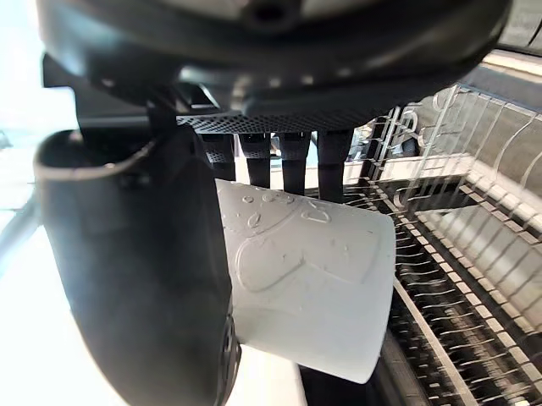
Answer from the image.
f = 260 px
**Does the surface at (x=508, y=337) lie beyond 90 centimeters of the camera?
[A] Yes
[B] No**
B

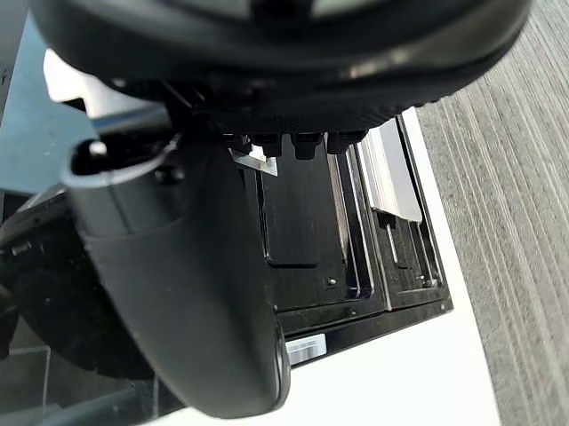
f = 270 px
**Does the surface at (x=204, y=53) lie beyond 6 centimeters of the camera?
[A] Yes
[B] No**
B

